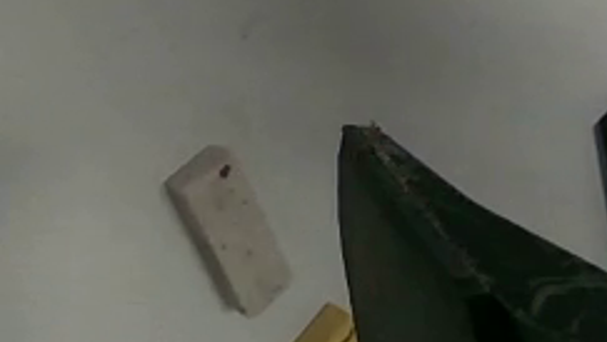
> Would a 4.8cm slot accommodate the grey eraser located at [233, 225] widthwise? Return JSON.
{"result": true}
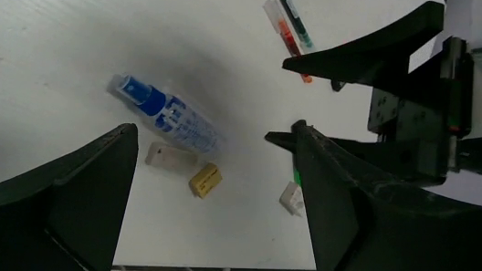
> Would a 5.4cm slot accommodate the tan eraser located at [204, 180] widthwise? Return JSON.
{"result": true}
